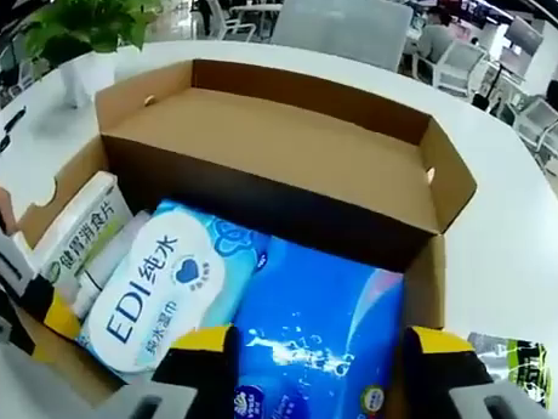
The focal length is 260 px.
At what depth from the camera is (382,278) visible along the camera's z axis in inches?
5.87

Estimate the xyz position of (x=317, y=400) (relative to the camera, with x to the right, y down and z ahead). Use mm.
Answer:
(15, 93, 98)

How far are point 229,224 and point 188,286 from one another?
0.176 ft

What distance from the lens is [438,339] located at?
8.0cm

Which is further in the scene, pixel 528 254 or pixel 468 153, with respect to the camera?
pixel 468 153

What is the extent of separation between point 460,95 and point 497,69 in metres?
1.15

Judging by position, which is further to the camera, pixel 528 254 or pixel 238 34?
pixel 238 34

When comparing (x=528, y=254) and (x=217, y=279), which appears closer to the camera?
(x=217, y=279)

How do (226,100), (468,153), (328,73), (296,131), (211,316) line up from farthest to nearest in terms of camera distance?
1. (328,73)
2. (468,153)
3. (226,100)
4. (296,131)
5. (211,316)

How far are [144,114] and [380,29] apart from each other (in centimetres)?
81.0

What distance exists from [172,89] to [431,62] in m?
2.37

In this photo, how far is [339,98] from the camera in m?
0.25

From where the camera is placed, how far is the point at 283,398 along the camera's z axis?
9.9 cm

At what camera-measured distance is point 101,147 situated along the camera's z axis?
0.19 meters

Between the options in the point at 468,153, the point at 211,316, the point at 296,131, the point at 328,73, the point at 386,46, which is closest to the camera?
the point at 211,316

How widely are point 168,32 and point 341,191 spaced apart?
5198mm

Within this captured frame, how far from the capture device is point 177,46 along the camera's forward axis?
2.431 feet

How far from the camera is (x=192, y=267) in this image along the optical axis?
0.14m

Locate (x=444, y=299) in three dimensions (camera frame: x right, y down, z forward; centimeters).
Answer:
(8.4, 4.6, 10.5)

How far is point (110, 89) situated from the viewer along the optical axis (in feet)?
0.59

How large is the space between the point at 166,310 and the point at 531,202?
0.57 meters

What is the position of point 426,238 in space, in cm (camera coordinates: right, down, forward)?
(9.0, 1.8, 13.7)

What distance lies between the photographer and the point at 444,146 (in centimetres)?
17.5
